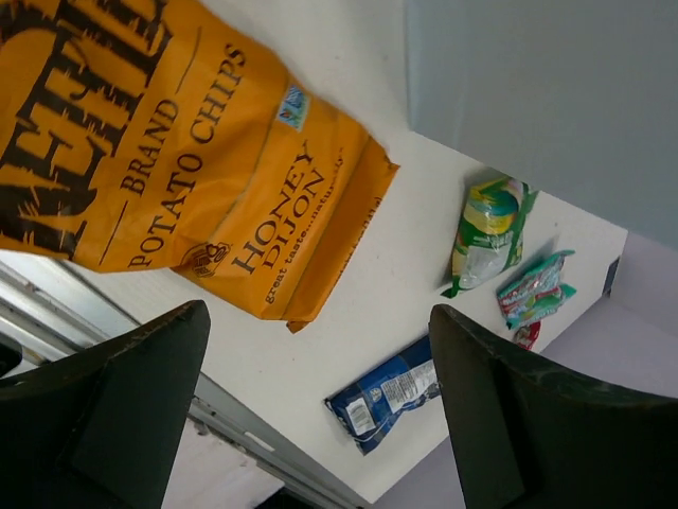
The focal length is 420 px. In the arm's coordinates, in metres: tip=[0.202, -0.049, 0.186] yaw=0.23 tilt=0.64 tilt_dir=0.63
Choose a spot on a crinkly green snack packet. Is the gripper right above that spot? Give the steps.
Crinkly green snack packet: at (488, 243)
Spot straight below the gripper: (205, 187)
Error right in the image ≈ 0.297 m
Error up in the image ≈ -0.160 m
Image right, in the arm's axes = (cos(yaw), sin(yaw)) = (cos(0.23), sin(0.23)) = (0.974, 0.228)
Image up, in the arm's axes = (-sin(yaw), cos(yaw)) = (-0.228, 0.974)
Move = error right * image right + error up * image up = 0.297 * (0.974, 0.228) + (-0.160) * (-0.228, 0.974) = (0.326, -0.088) m
Target = tip + move = (0.202, -0.049) + (0.326, -0.088) = (0.528, -0.137) m
Distance to move = sqrt(0.326^2 + (-0.088)^2) = 0.338 m
Lined up (within 0.02 m)? 0.338 >= 0.02, so no
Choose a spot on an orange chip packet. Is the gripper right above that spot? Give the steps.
Orange chip packet: at (163, 143)
Spot straight below the gripper: (205, 187)
Error right in the image ≈ -0.014 m
Error up in the image ≈ 0.024 m
Image right, in the arm's axes = (cos(yaw), sin(yaw)) = (cos(0.23), sin(0.23)) = (0.974, 0.228)
Image up, in the arm's axes = (-sin(yaw), cos(yaw)) = (-0.228, 0.974)
Move = error right * image right + error up * image up = -0.014 * (0.974, 0.228) + 0.024 * (-0.228, 0.974) = (-0.019, 0.020) m
Target = tip + move = (0.202, -0.049) + (-0.019, 0.020) = (0.183, -0.029) m
Distance to move = sqrt((-0.019)^2 + 0.020^2) = 0.028 m
Lined up (within 0.02 m)? 0.028 >= 0.02, so no
